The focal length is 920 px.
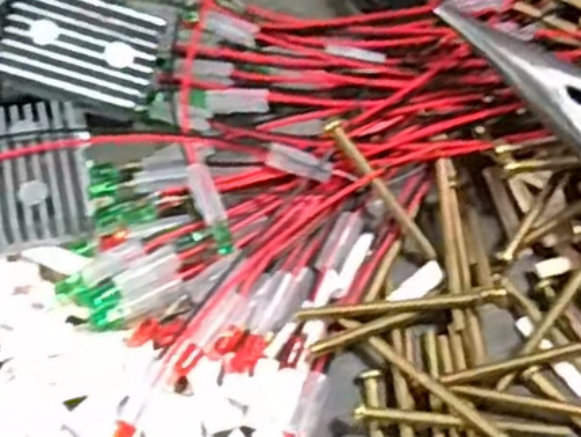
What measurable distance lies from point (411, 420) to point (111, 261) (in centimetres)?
9.0

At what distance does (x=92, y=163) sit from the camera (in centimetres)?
27.5

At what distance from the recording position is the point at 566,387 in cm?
25.0

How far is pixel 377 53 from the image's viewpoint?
0.285m

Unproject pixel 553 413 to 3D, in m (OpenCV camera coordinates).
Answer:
(0.069, 0.051, 0.246)

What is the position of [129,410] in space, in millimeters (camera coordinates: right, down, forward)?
(-42, 50, 234)

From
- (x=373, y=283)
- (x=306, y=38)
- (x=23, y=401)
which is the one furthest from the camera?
(x=306, y=38)

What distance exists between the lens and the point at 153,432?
0.238m

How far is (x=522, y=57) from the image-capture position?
0.832ft

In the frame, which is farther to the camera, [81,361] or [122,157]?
[122,157]

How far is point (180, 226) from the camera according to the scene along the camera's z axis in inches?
10.11

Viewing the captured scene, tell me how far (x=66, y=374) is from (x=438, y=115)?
0.424 ft

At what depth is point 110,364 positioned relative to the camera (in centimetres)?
24.5

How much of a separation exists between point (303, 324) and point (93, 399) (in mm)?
60

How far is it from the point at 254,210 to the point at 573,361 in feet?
0.318

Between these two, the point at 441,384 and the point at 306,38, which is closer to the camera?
the point at 441,384

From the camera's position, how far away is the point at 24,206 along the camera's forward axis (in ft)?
0.817

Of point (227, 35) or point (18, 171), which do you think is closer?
point (18, 171)

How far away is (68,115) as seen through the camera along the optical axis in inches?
10.79

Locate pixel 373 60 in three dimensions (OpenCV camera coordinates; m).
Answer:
(0.025, -0.048, 0.284)

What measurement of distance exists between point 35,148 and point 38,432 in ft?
0.264

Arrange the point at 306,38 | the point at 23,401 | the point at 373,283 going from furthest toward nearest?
the point at 306,38 > the point at 373,283 > the point at 23,401

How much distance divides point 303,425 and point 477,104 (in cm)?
10.5
